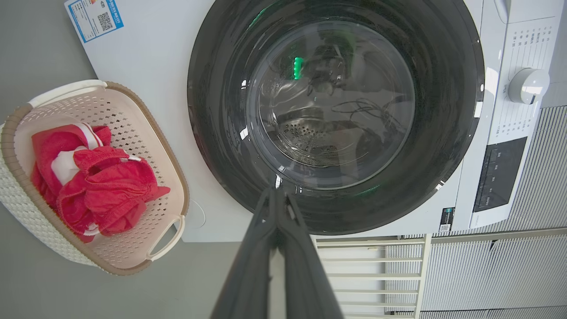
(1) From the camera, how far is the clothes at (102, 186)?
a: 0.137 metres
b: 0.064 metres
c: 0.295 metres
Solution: c: 0.295 metres
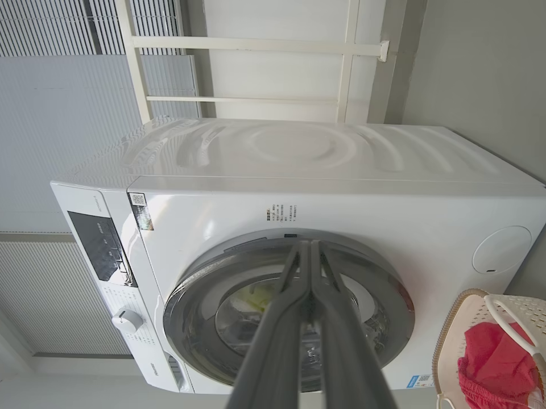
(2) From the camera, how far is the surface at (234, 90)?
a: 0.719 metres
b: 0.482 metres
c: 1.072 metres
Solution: c: 1.072 metres
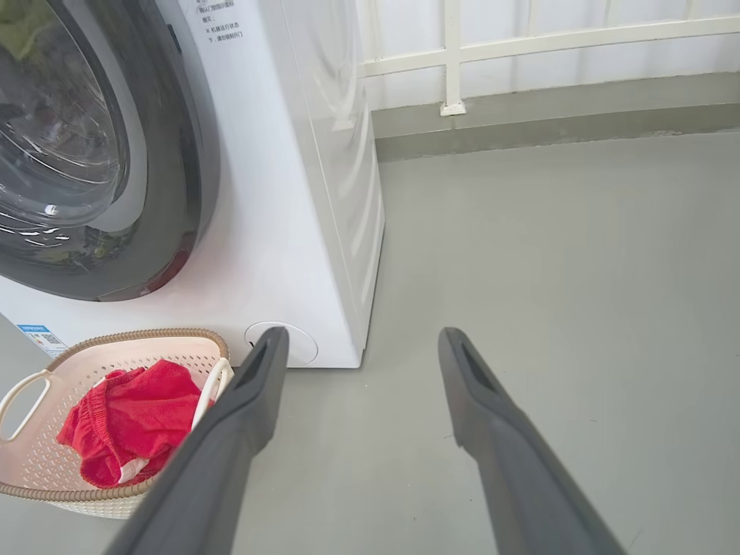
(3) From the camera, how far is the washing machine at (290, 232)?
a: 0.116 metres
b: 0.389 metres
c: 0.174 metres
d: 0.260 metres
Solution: b: 0.389 metres
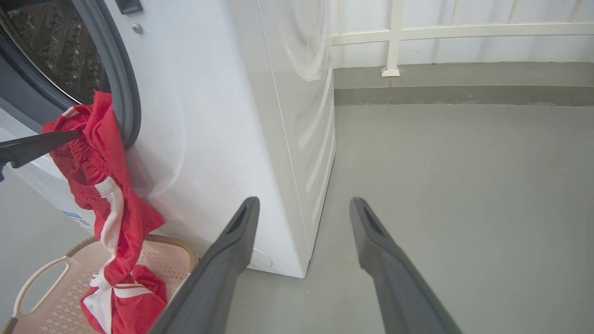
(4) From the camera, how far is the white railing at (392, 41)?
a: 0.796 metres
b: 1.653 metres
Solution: a: 0.796 metres
